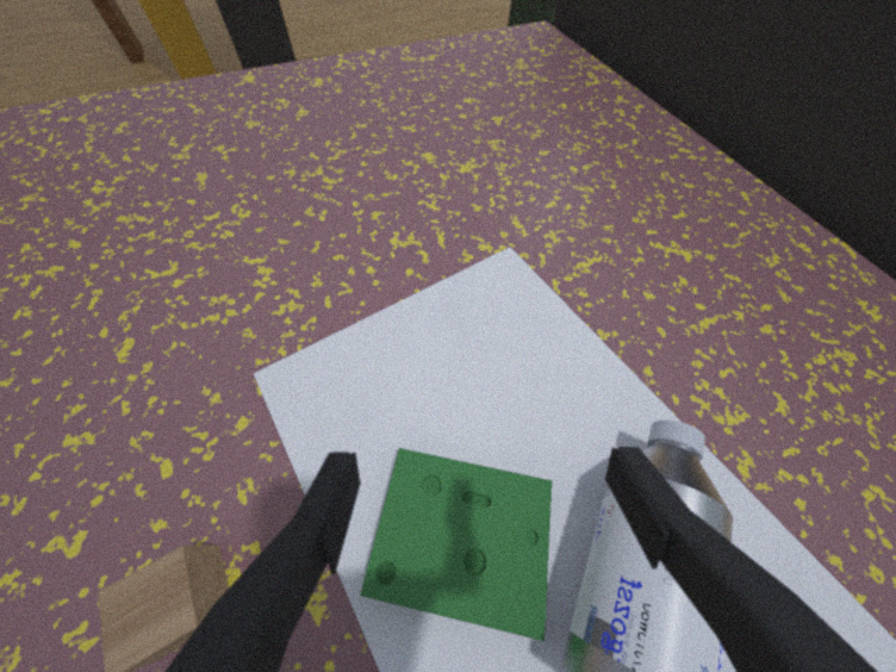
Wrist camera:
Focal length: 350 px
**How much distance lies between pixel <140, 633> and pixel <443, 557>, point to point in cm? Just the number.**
15.0

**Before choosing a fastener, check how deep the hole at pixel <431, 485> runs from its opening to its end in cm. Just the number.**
0.4

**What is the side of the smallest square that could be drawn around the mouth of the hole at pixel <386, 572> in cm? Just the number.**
1.2

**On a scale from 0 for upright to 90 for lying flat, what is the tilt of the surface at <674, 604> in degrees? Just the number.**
82

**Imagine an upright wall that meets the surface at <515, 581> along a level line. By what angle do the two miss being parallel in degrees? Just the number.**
90

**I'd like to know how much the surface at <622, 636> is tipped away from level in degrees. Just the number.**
40

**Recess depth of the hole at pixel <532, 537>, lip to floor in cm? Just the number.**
0.3

